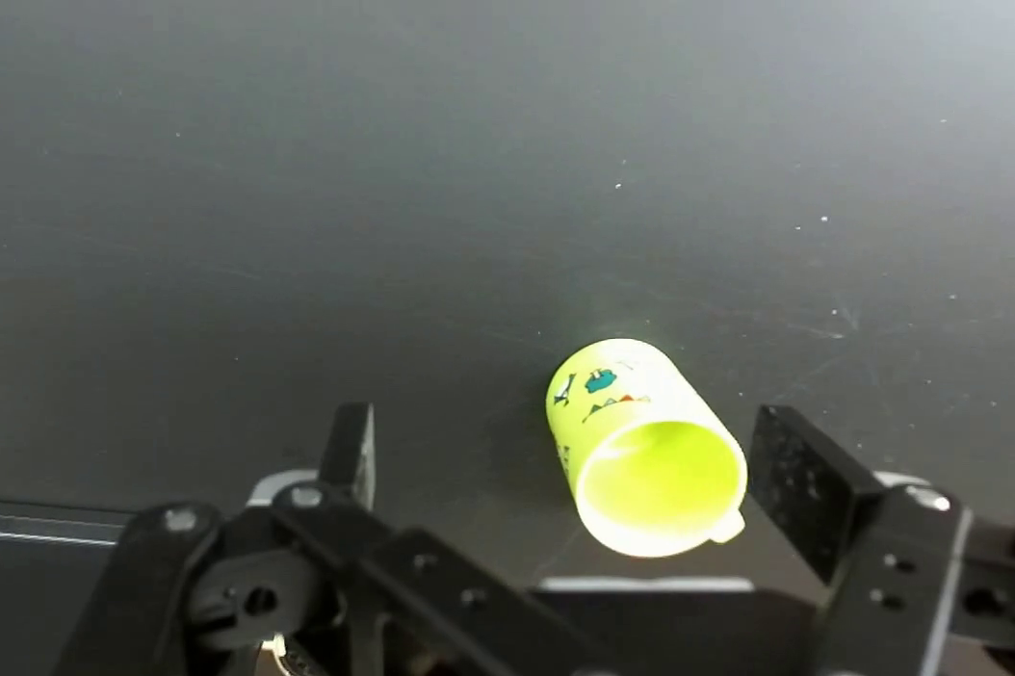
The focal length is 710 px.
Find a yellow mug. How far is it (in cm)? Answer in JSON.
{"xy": [650, 454], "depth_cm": 43.4}
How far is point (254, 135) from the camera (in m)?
0.372
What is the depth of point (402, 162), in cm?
38.0
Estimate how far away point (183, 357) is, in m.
0.424
